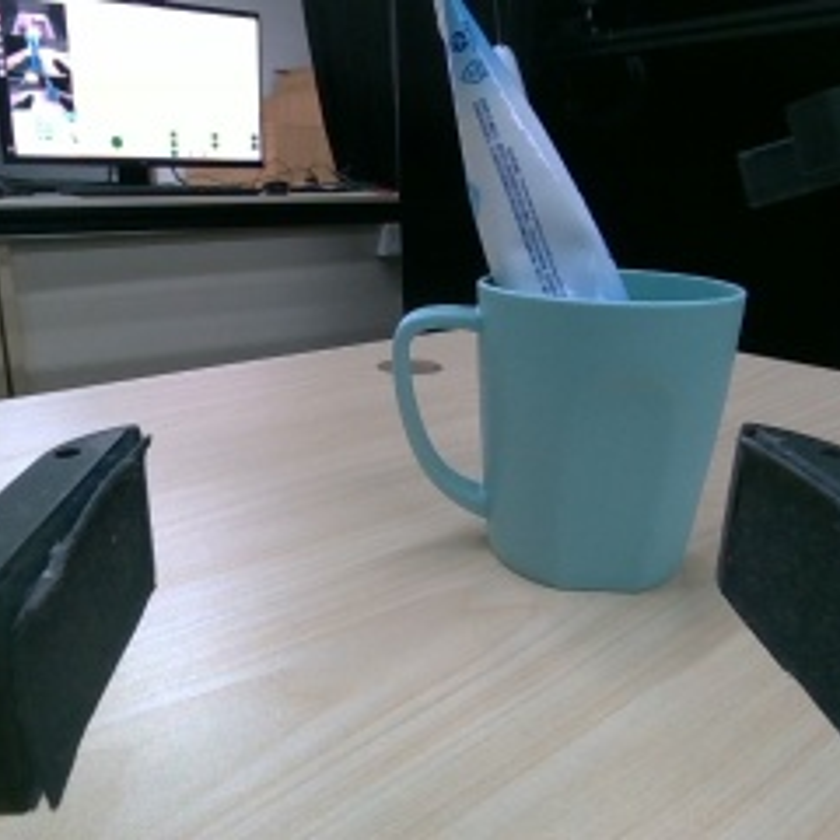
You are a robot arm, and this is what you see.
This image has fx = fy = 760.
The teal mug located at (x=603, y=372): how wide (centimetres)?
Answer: It measures about 11 centimetres.
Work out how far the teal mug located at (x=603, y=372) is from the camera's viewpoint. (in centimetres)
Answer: Depth: 23 centimetres.
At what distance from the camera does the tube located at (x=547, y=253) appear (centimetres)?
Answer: Estimated at 26 centimetres.
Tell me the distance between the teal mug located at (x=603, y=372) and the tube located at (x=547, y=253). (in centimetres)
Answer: ~5 centimetres
